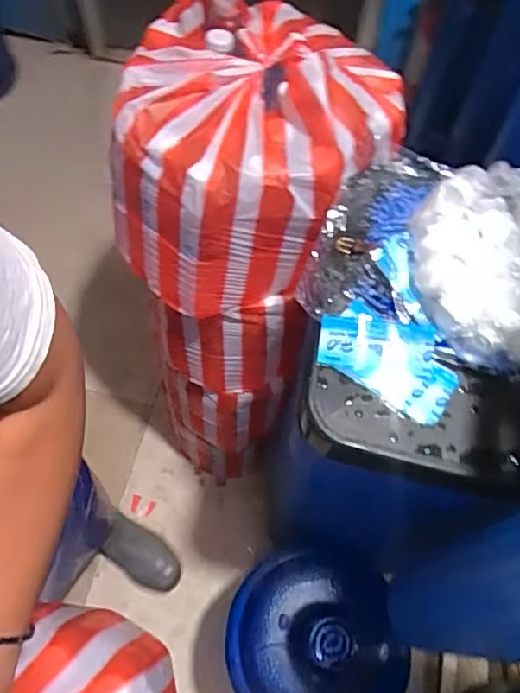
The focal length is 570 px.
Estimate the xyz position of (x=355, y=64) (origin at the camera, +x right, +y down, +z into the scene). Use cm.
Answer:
(12.3, -36.5, 72.9)

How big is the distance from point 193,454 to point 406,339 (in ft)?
2.576

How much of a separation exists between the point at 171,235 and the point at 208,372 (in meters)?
0.289

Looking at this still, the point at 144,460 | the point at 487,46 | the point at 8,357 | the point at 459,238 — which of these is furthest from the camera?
the point at 144,460

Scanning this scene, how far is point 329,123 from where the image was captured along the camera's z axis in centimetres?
60.2

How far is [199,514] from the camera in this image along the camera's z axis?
1.266 meters

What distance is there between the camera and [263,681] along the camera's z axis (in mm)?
786

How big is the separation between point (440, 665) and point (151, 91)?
104.0cm

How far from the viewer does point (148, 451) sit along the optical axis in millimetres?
1304

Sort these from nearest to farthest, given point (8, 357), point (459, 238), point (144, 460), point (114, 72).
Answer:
point (8, 357) < point (459, 238) < point (144, 460) < point (114, 72)

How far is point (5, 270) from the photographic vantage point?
0.277 m

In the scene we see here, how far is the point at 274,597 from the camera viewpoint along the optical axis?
81.8 cm

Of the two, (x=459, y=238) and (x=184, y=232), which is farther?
(x=184, y=232)

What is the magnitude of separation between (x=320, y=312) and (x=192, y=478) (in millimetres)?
858

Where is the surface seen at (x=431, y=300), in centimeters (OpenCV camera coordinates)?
(15.1, -4.1, 50.5)

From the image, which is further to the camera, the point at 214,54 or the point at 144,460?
the point at 144,460

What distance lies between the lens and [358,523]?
2.736 ft

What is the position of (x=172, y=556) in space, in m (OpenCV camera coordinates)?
(-0.177, 0.422, 1.171)

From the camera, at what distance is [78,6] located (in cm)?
185.7

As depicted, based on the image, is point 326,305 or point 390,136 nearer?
point 326,305

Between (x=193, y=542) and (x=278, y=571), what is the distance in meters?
0.427

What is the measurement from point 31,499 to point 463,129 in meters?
1.013

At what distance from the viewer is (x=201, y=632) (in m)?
1.138
